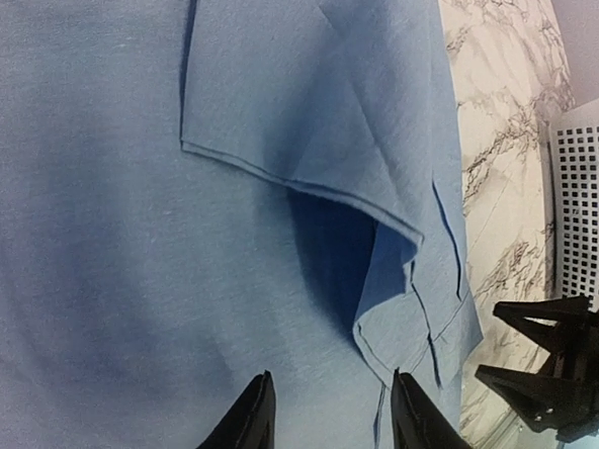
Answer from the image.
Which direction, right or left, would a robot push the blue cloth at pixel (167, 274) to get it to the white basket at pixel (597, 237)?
right
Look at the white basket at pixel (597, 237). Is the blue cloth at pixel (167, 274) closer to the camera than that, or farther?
closer
